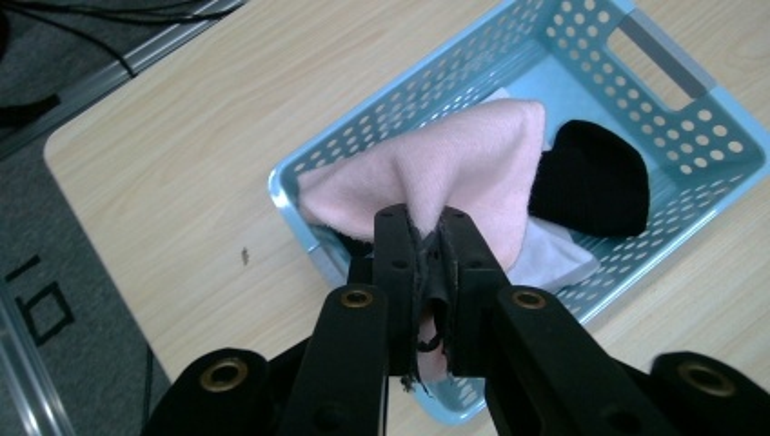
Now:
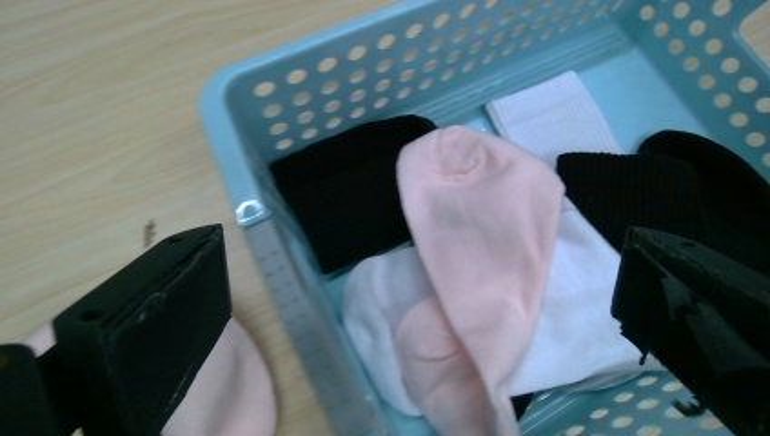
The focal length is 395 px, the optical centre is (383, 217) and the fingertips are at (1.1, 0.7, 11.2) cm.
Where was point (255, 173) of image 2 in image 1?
[307, 223]
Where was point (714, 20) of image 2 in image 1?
[591, 39]
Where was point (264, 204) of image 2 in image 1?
[315, 238]
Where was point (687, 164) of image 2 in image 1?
[577, 151]
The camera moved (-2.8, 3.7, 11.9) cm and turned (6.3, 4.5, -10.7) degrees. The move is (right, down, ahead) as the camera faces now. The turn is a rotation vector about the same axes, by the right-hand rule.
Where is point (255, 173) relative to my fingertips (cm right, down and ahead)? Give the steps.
Match in image 1: (307, 223)
Lens distortion: small
Corrected for the turn = (307, 223) rotated by (-6.3, -4.5, 10.7) degrees = (270, 249)
Shift in y = 249 - 173 = 76 px
Pixels from centre = 249 - 217 = 32 px
Depth = (focal length × move down - pixels from centre × move ahead) / shift = (395 × 3.7 - 32 × 11.9) / 76 = (1461.5 - 380.8) / 76 = 1080.7 / 76 = 14.2 cm
Right of the camera = (x - centre x) × depth / focal length = (255 - 383) × 14.2 / 395 = -4.6 cm
Down from the camera = (y - centre y) × depth / focal length = (173 - 217) × 14.2 / 395 = -1.6 cm
From the fingertips = (right, down, depth) - fingertips = (-4.6, -1.6, 14.2) - (1.1, 0.7, 11.2) = (-5.7, -2.3, 3.0) cm
Would closing now pinch that exact spot? no
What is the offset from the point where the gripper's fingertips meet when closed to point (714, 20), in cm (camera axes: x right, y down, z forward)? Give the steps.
Match in image 1: (591, 39)
Lens distortion: small
Corrected for the turn = (591, 39) rotated by (-6.3, -4.5, 10.7) degrees = (569, 130)
Shift in x = 569 - 714 = -145 px
Pixels from centre = 569 - 383 = 186 px
Depth = (focal length × move right - pixels from centre × move ahead) / shift = (395 × (-2.8) - 186 × 11.9) / (-145) = (-1106 - 2213.4) / (-145) = -3319.4 / (-145) = 22.9 cm
Right of the camera ≈ 19.4 cm
Down from the camera ≈ -11.5 cm
From the fingertips = (right, down, depth) - fingertips = (19.4, -11.5, 22.9) - (1.1, 0.7, 11.2) = (18.3, -12.2, 11.7) cm
Would closing now pinch that exact spot? no
